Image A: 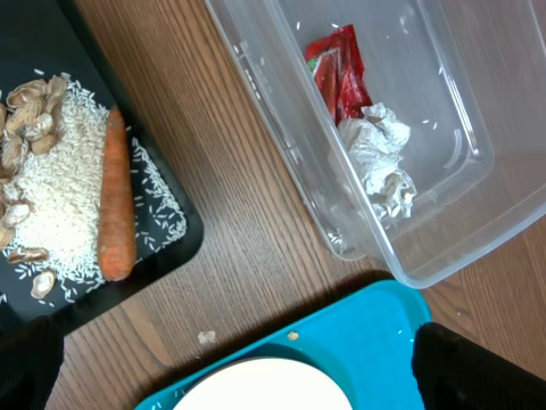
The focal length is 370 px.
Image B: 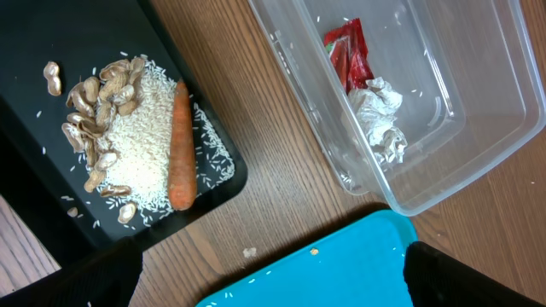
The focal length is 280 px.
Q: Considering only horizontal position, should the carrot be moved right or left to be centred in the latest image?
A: right
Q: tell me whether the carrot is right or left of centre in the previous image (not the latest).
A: left
